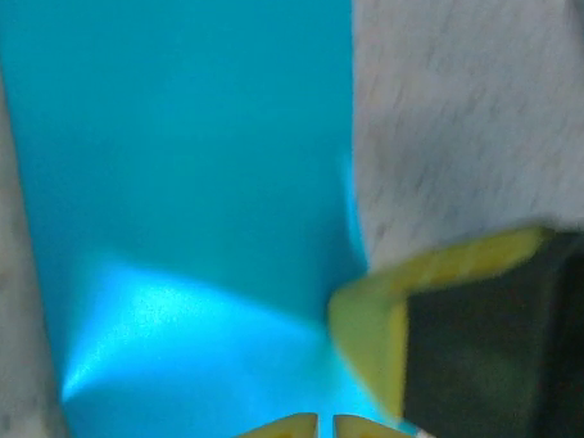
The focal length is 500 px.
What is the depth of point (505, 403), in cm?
11.7
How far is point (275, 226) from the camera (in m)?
0.152
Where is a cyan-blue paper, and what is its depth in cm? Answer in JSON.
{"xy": [180, 78], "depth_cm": 14.1}
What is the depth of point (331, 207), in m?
0.163
